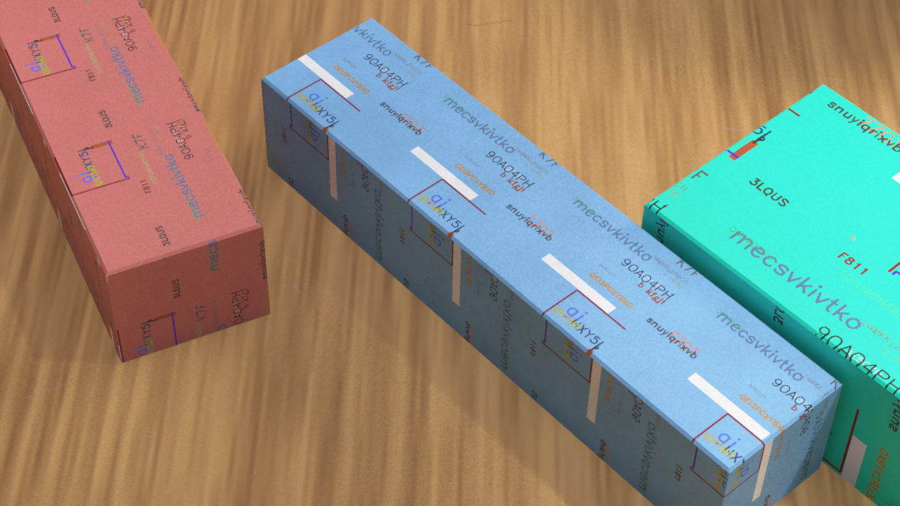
Operator: Tell me how far into the scene the box near column 548, row 277 sits, measured from the camera. (in cm) Number only.
Robot: 52.6
Operator: Estimate, in the real 3D scene, the distance from the spot at column 474, row 272 to the box near column 548, row 277. (in cm) Number only.
Robot: 2.2
Operator: How far does the spot at column 396, row 404 lie from the point of view of this shot? (in cm) Number only.
Robot: 54.5
Operator: what is distance of the spot at column 744, row 334 to the camera
(in cm) Number only.
Robot: 51.3
Operator: Estimate the distance from the camera to the spot at column 530, row 373. (in cm) Number only.
Robot: 54.0
Operator: In this picture, how far from the camera is the spot at column 474, row 272? (in cm) Number only.
Robot: 53.5
